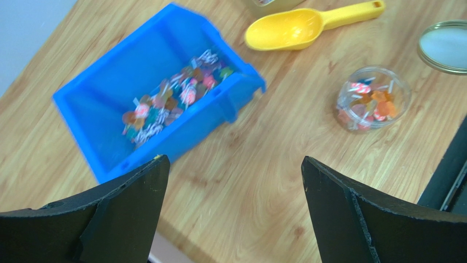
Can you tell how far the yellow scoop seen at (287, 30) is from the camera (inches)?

15.0 in

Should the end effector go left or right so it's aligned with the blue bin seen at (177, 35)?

left

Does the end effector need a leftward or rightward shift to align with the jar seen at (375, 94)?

right

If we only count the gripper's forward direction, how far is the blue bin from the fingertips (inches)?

10.1 in

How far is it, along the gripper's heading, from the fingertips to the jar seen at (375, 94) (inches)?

6.8 in

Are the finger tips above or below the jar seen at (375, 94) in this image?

below

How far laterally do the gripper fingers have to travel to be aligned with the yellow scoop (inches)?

right: 3.2 in

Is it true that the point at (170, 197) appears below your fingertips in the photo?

yes

